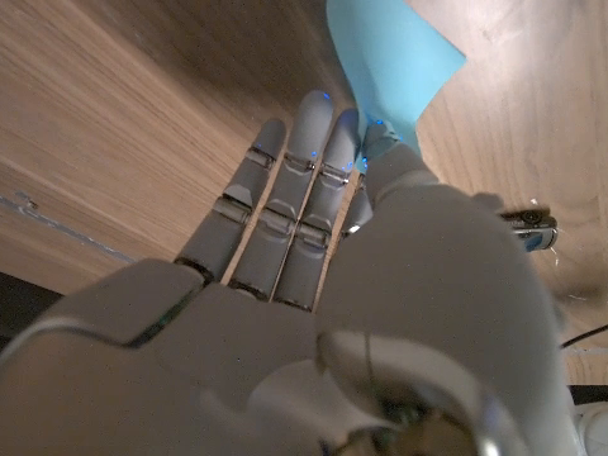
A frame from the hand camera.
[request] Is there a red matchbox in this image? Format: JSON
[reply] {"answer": false}
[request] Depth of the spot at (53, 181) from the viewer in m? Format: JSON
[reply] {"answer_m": 0.256}
